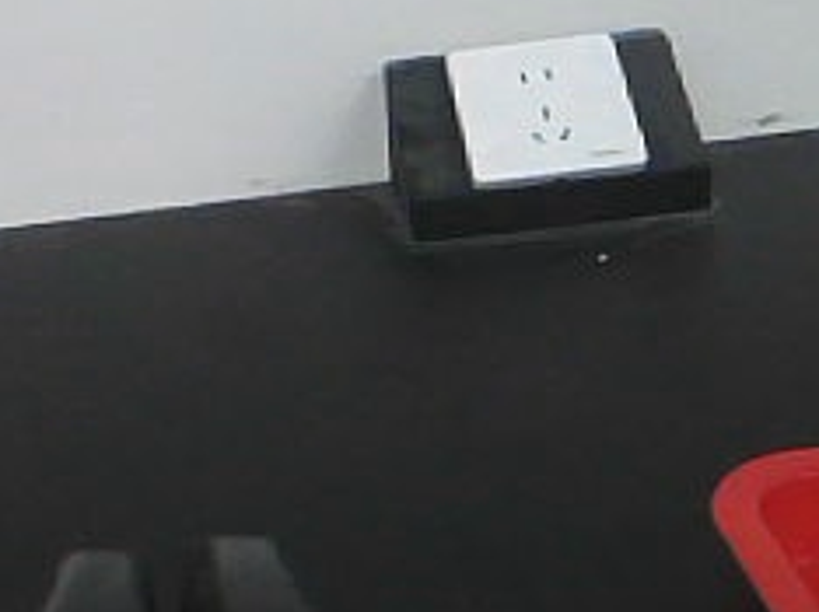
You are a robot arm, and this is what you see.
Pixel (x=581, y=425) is zero centimetres above the table.
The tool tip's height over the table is twenty-seven centimetres.
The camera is thirty-five centimetres above the table.
